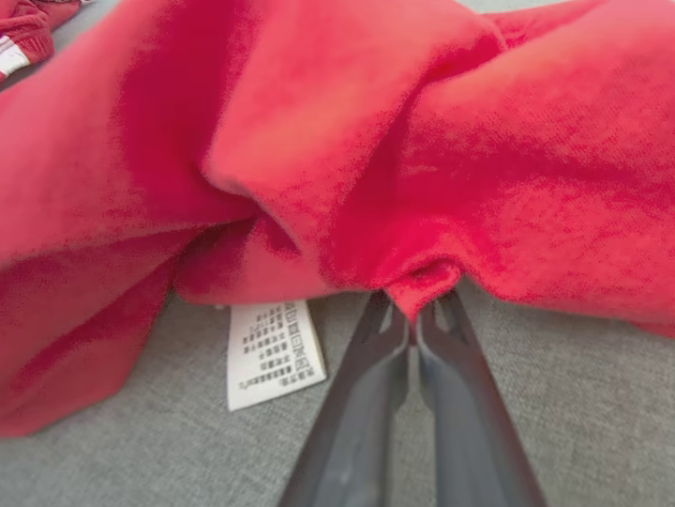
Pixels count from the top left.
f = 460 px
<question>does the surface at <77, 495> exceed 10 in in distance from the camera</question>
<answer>no</answer>
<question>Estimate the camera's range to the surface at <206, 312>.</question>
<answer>Seen from the camera, the surface at <206, 312> lies at a depth of 5.8 in.</answer>
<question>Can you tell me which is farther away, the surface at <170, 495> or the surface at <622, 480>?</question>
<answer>Of the surface at <170, 495> and the surface at <622, 480>, the one farther from the camera is the surface at <170, 495>.</answer>
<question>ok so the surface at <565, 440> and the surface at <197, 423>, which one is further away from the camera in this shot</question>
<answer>Of the surface at <565, 440> and the surface at <197, 423>, the one farther from the camera is the surface at <197, 423>.</answer>
